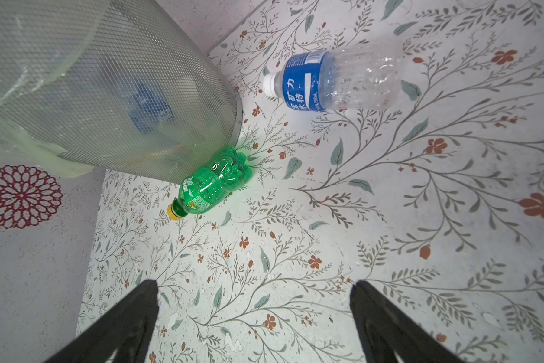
Homework: in the wrist camera image, how far above or below the gripper axis is the blue-labelled bottle @ (311, 86)? Tell me briefly.
7.2 cm up in the tool frame.
Which way is the blue-labelled bottle @ (311, 86) from the fingertips, left or right, and how far? Answer in a sentence.
My estimate is 6.1 cm right.
Measure how far the green bottle @ (220, 177) is from the gripper's fingertips. Answer in a sentence.
It's 20.7 cm.
